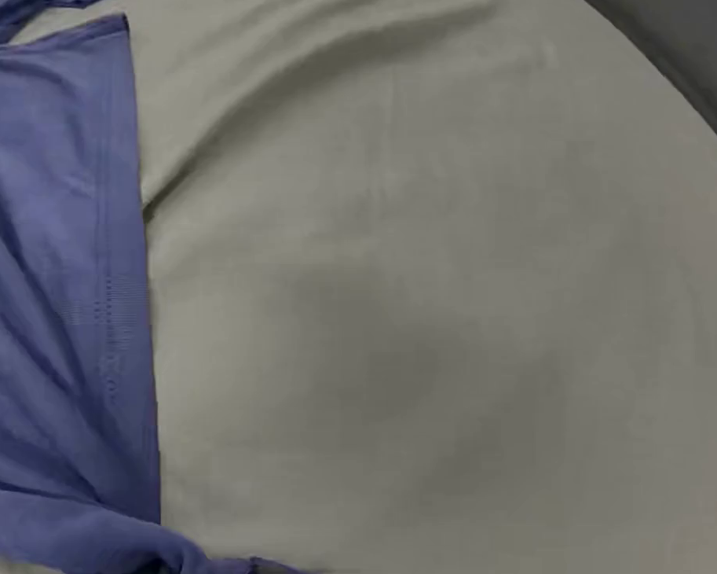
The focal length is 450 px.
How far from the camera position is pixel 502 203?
0.216 meters

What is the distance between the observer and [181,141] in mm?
186

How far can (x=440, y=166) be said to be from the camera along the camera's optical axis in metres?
0.219

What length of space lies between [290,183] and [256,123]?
0.042 meters

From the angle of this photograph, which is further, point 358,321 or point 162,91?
point 162,91

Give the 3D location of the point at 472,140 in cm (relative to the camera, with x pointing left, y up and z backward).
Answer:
(-6.6, 8.1, -24.2)

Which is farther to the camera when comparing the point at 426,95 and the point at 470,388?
the point at 426,95

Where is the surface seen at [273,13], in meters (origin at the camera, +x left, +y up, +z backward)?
(0.045, 0.199, -0.288)

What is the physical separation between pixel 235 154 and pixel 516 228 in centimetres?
13.1

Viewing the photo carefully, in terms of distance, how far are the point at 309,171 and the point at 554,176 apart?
0.147m

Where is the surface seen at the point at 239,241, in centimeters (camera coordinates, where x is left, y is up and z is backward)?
(4.5, 1.9, -17.0)

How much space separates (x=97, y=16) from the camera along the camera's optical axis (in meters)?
0.251

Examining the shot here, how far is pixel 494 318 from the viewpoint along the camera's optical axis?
0.584 feet

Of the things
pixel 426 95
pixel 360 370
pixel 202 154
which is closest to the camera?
pixel 360 370

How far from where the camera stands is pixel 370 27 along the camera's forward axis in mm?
303

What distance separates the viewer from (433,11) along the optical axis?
36.5cm

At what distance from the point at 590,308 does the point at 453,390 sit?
91mm

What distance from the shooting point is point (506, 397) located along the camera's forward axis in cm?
16.2

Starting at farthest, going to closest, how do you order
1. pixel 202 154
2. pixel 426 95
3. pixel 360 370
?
pixel 426 95 > pixel 202 154 > pixel 360 370

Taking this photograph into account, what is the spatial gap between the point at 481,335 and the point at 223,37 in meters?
0.228

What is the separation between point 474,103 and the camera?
270 mm

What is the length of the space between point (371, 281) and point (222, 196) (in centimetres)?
7.0

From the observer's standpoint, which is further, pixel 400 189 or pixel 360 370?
pixel 400 189
